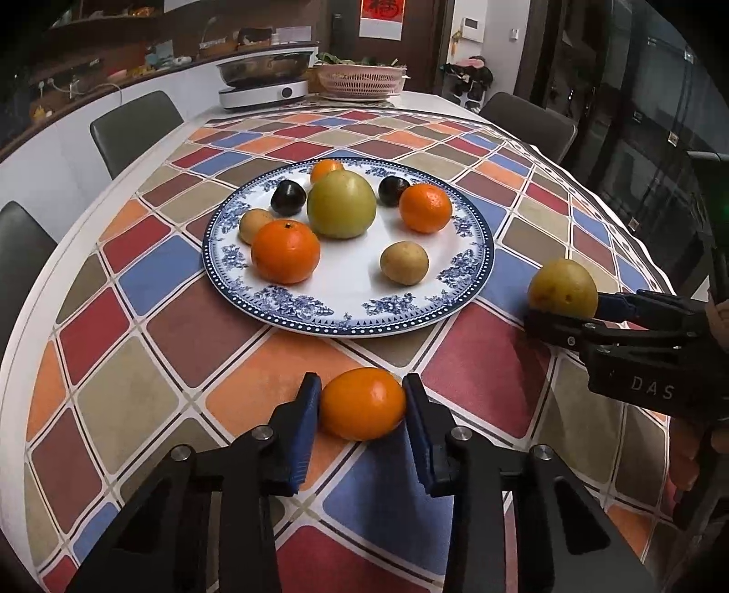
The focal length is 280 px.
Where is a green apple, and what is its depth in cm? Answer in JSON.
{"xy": [342, 205], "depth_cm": 17.0}
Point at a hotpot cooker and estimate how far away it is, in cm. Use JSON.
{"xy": [264, 87], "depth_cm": 47.6}
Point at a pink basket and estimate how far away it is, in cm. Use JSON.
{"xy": [360, 82], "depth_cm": 50.5}
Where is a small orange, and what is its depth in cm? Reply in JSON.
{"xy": [362, 404], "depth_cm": 10.3}
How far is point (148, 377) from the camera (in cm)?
12.2
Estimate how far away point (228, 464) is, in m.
0.063
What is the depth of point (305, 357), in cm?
13.9
